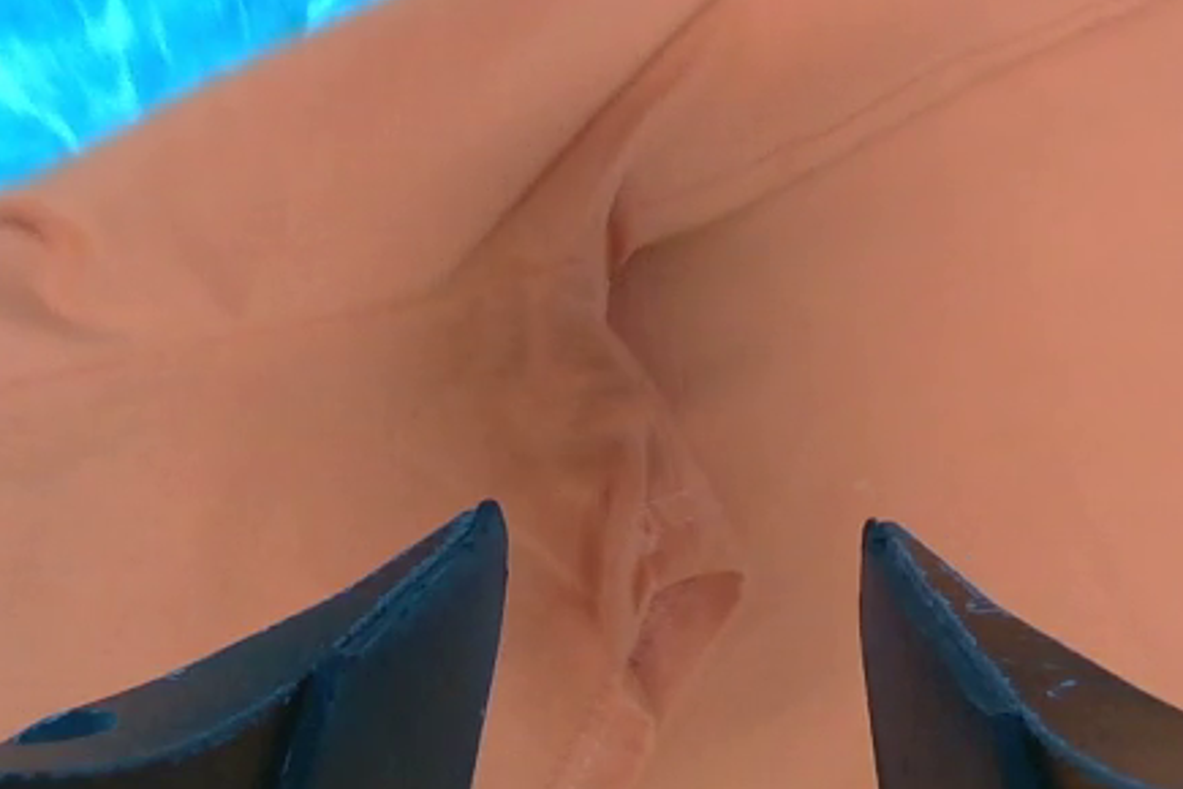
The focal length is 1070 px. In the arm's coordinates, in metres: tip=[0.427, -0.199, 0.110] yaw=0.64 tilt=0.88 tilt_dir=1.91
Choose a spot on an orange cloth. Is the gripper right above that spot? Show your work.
Orange cloth: pixel (1048, 161)
Where the gripper would land: (559, 471)
Error right in the image ~ 0.124 m
Error up in the image ~ 0.076 m
Image right, in the arm's axes = (cos(yaw), sin(yaw)) = (cos(0.64), sin(0.64)) = (0.802, 0.597)
Image up, in the arm's axes = (-sin(yaw), cos(yaw)) = (-0.597, 0.802)
Move = error right * image right + error up * image up = 0.124 * (0.802, 0.597) + 0.076 * (-0.597, 0.802) = (0.054, 0.135) m
New position = tip + move = (0.427, -0.199) + (0.054, 0.135) = (0.481, -0.064) m
Distance to move = sqrt(0.054**2 + 0.135**2) = 0.145 m
Lined up (within 0.02 m)? 0.145 >= 0.02, so no
